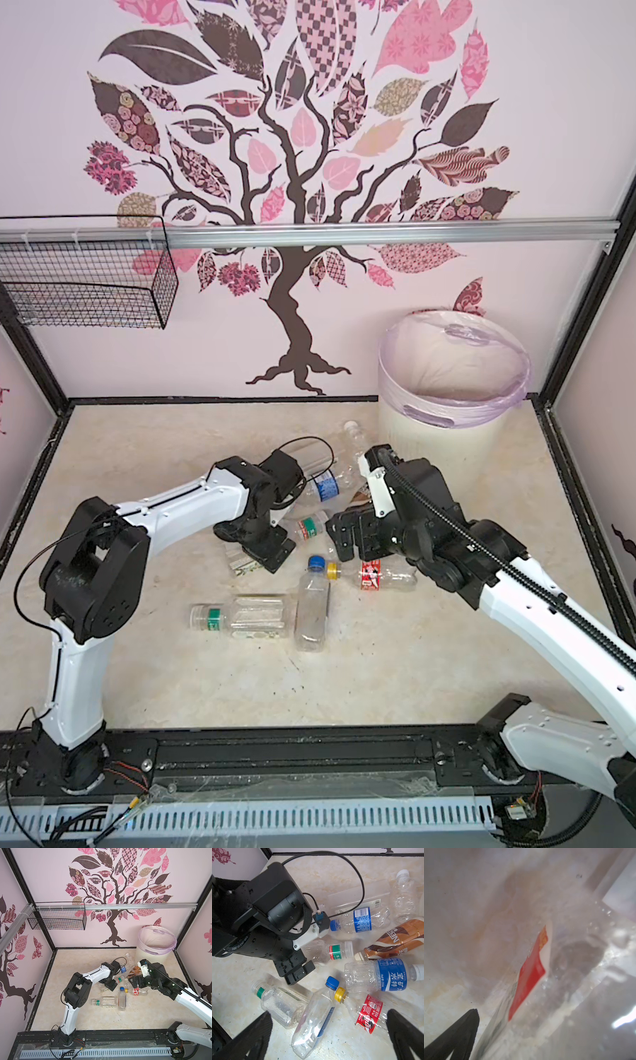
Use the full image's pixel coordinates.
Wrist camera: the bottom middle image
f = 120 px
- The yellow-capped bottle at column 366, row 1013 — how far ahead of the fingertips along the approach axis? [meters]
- 0.08 meters
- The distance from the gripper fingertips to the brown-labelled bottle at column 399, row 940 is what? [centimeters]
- 23 centimeters
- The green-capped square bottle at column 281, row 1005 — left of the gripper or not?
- Yes
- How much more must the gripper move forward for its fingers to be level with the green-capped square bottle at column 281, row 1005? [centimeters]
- 13 centimeters
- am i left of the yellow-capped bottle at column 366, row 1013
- Yes
